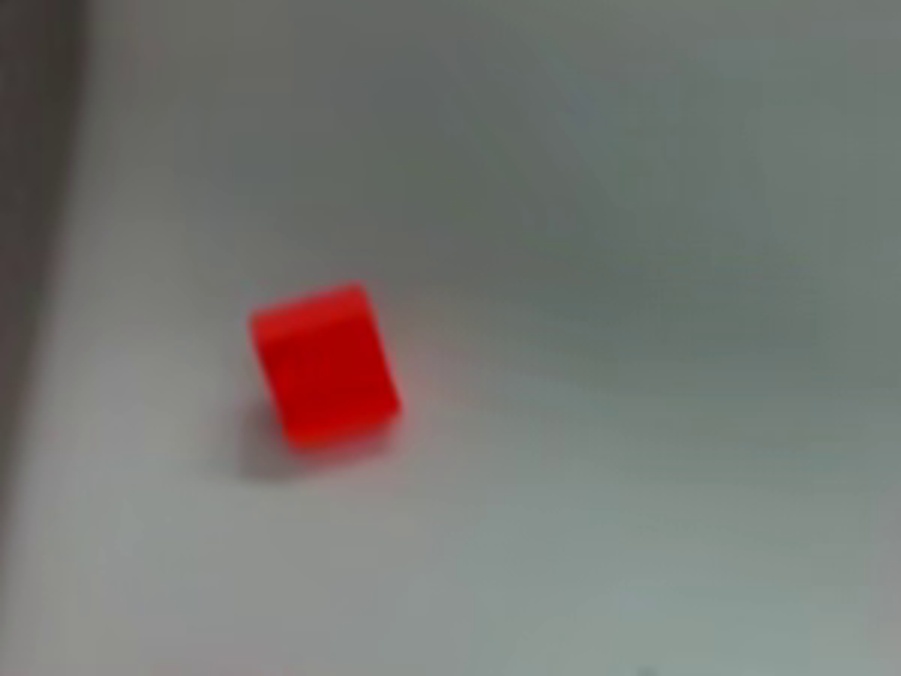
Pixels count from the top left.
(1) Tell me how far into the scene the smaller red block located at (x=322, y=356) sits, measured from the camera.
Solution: 23.3 cm.
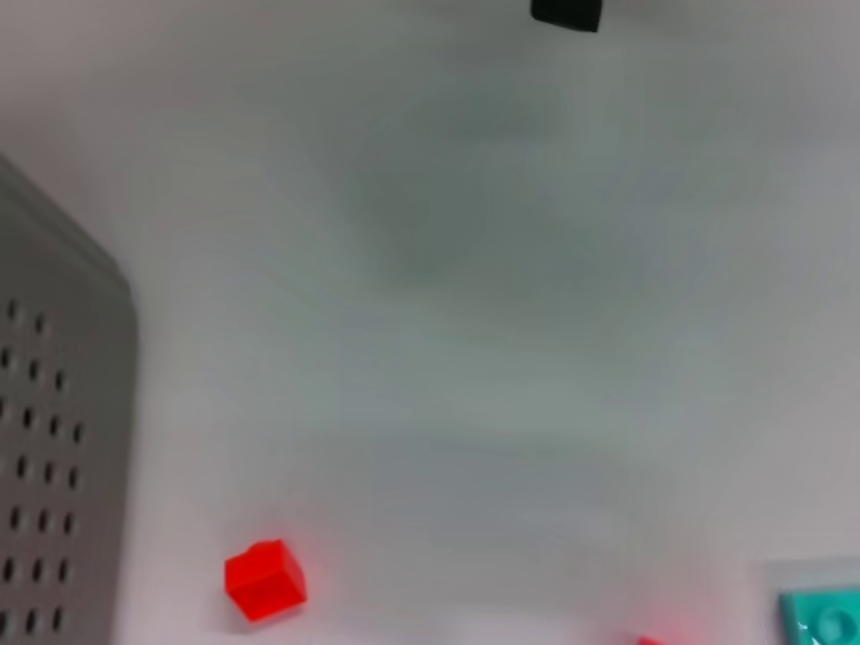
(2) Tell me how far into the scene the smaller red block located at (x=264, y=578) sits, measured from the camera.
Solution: 20.1 cm.
